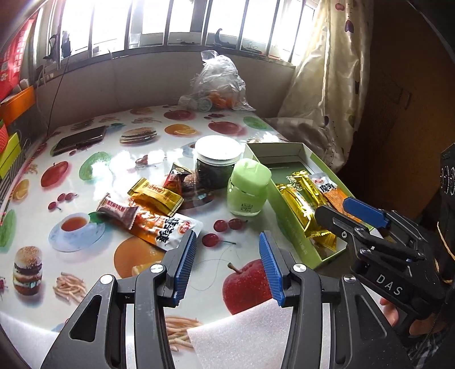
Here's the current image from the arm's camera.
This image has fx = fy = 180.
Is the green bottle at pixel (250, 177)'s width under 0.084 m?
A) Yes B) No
A)
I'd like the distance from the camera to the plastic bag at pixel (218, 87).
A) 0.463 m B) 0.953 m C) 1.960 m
A)
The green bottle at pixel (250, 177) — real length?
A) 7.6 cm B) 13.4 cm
A)
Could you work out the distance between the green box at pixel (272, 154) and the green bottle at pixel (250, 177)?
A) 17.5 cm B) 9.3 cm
A)
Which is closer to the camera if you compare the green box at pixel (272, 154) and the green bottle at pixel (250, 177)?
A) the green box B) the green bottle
B)
